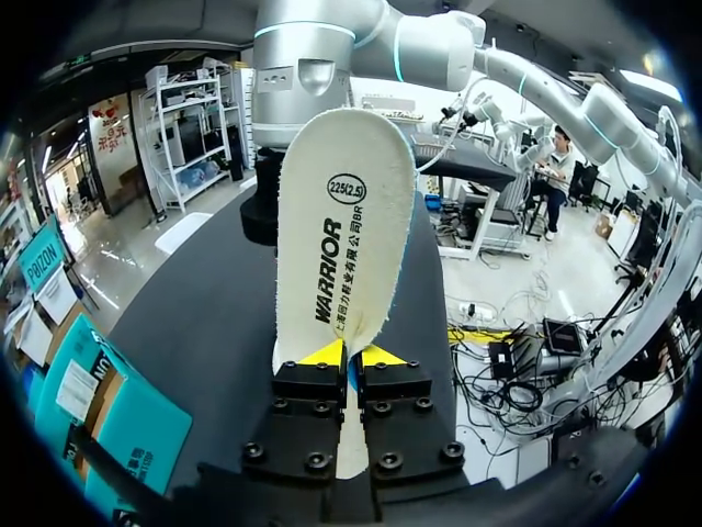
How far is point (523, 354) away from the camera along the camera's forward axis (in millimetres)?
818

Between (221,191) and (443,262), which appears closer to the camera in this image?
(443,262)

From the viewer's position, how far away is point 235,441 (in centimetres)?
20.1

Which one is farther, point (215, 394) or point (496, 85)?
point (496, 85)

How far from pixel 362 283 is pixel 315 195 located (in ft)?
0.147

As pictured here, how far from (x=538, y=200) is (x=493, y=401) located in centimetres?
207.4

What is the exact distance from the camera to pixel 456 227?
1.848m

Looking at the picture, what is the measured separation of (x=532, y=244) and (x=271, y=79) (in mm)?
2573

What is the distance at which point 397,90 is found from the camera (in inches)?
140.66

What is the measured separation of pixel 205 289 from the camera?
1.367 ft

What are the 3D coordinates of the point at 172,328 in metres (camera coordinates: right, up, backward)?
(-0.348, -0.135, -0.332)

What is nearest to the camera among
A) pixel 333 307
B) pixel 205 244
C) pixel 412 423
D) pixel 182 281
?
pixel 412 423

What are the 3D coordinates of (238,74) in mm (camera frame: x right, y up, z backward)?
(-1818, 2923, -2456)

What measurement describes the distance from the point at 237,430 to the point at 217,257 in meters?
0.408

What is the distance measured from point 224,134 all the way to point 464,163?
10.820 ft

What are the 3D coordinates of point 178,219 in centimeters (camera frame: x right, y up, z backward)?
(-228.5, 51.7, -236.8)

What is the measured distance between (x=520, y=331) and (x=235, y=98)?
4461 mm

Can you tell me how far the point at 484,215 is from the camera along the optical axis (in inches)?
56.75

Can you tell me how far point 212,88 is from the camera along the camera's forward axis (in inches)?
89.43

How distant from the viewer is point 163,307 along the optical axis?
369 mm

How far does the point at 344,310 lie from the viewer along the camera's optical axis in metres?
0.111

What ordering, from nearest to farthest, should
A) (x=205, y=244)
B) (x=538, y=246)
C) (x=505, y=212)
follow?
(x=205, y=244) < (x=505, y=212) < (x=538, y=246)

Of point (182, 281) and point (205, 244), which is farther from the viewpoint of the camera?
point (205, 244)
